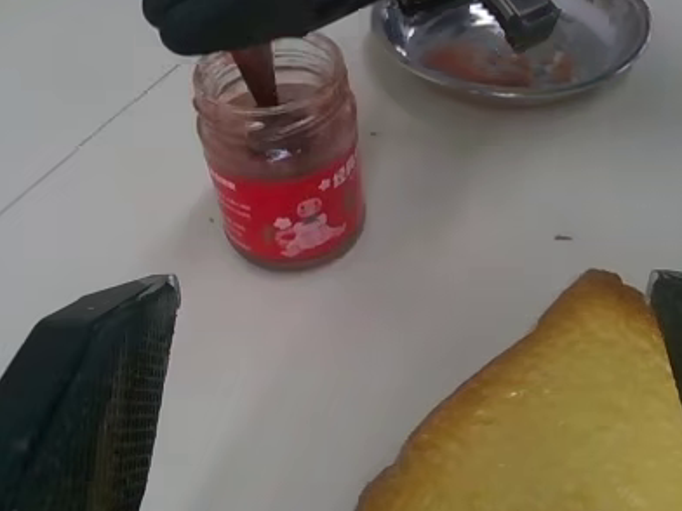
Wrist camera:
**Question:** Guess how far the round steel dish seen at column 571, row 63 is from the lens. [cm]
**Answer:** 34.0 cm

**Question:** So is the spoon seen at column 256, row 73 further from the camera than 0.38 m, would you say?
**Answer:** no

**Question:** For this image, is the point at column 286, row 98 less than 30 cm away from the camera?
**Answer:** yes

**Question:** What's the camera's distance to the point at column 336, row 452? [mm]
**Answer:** 220 mm

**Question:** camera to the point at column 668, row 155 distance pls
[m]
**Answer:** 0.300 m

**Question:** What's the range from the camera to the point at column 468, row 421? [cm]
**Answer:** 20.2 cm

